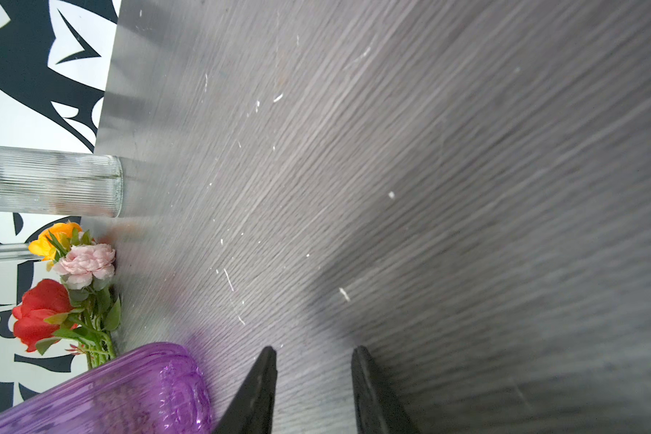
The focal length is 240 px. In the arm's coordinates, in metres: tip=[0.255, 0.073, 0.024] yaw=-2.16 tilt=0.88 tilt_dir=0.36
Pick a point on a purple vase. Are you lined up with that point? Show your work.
Purple vase: pixel (144, 394)
Going straight down, the gripper lands at: (338, 344)
Gap right in the picture ≈ -0.132 m
Gap up in the picture ≈ -0.060 m
Picture right, in the arm's axes = (cos(yaw), sin(yaw)) = (cos(-2.16), sin(-2.16)) = (-0.556, -0.831)
Picture up, in the arm's axes = (-sin(yaw), cos(yaw)) = (0.831, -0.556)
Move = gap right × picture right + gap up × picture up = -0.132 × (-0.556, -0.831) + (-0.060) × (0.831, -0.556) = (0.024, 0.143) m
Goal = tip + move = (0.255, 0.073) + (0.024, 0.143) = (0.279, 0.216) m
Length of the move = √(0.024² + 0.143²) = 0.145 m
Lined up (within 0.02 m)? 0.145 ≥ 0.02, so no
